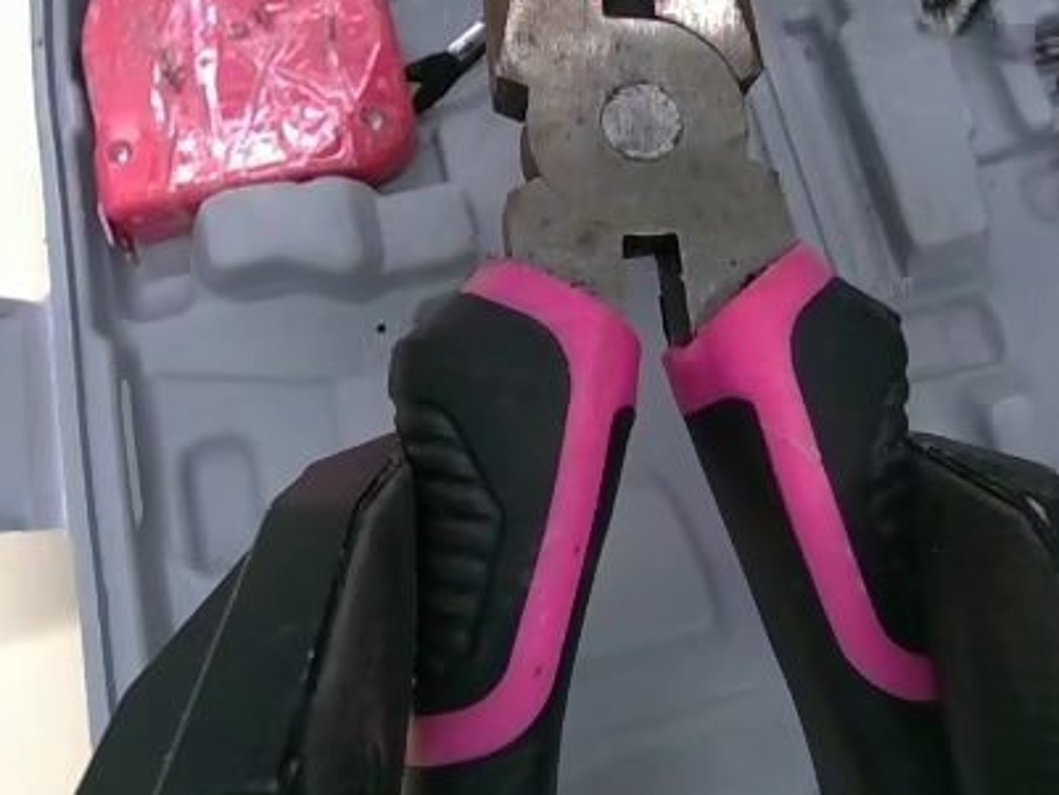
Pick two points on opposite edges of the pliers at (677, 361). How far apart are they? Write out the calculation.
Real size ≈ 4.3 cm
Edges: (391, 367), (903, 357)
Apparent size = √((903 - 391)² + (367 - 357)²) = 512 px
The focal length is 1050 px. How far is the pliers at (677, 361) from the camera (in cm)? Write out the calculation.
Distance = focal length × real size / apparent size = 1050 × 4.3 / 512 = 8.8 cm
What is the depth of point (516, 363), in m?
0.090
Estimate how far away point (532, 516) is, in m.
0.084
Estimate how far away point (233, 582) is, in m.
0.078
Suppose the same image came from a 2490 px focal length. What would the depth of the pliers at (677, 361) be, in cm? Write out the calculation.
Distance = focal length × real size / apparent size = 2490 × 4.3 / 512 = 20.9 cm
